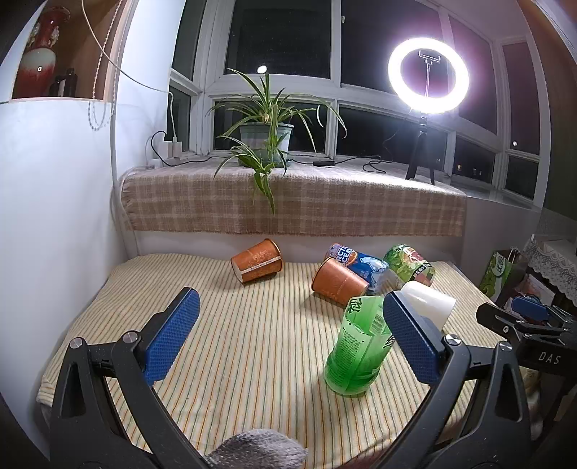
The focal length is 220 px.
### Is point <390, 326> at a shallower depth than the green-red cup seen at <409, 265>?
Yes.

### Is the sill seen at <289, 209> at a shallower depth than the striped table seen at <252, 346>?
No.

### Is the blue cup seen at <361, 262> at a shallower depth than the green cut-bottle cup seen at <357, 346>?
No.

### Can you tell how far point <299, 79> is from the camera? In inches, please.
39.6 inches.

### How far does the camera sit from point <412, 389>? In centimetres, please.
19.7 centimetres.

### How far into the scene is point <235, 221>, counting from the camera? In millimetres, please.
475 millimetres.

